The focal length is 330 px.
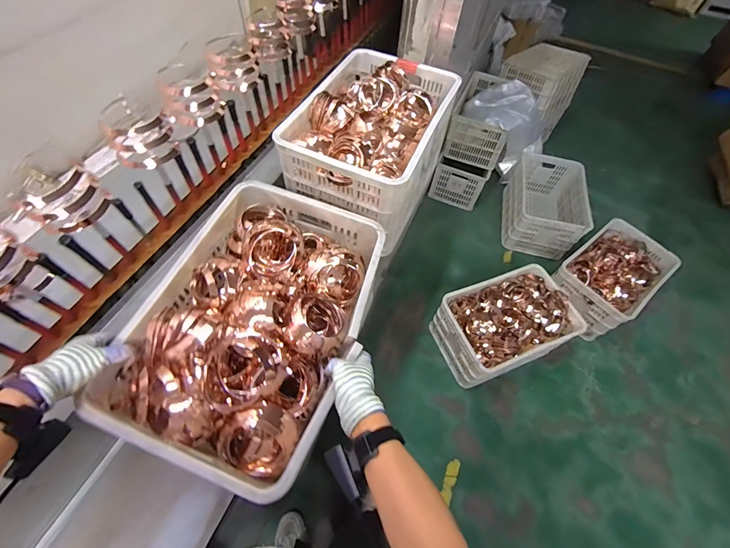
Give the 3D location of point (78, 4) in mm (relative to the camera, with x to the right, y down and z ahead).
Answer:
(-743, -697, 861)

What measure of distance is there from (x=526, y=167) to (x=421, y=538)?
2.194 m

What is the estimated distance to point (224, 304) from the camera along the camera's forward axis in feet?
2.067

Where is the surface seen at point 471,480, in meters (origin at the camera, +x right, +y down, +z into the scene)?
(0.421, 0.812, 1.310)

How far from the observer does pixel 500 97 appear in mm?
1820

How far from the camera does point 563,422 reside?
1.465 m

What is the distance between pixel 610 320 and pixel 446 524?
1.585 metres

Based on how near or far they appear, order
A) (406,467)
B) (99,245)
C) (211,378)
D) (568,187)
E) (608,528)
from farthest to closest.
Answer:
(568,187), (608,528), (99,245), (211,378), (406,467)

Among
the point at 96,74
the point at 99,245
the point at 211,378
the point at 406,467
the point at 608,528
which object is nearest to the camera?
the point at 406,467

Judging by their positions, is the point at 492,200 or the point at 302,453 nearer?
the point at 302,453

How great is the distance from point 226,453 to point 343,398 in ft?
0.735

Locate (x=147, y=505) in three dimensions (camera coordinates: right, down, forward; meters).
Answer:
(-0.456, 0.485, 0.696)

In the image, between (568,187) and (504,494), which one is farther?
(568,187)

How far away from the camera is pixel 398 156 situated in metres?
0.908

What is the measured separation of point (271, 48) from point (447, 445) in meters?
1.538

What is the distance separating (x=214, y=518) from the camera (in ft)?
2.255

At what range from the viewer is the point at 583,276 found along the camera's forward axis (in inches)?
63.55

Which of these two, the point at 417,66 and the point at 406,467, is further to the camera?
the point at 417,66

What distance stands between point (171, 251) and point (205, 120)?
0.311 metres

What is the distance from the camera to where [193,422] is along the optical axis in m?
0.541

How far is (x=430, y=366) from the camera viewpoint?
155.3 centimetres

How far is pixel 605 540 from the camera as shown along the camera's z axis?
1.235m

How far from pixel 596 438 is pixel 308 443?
1426 mm
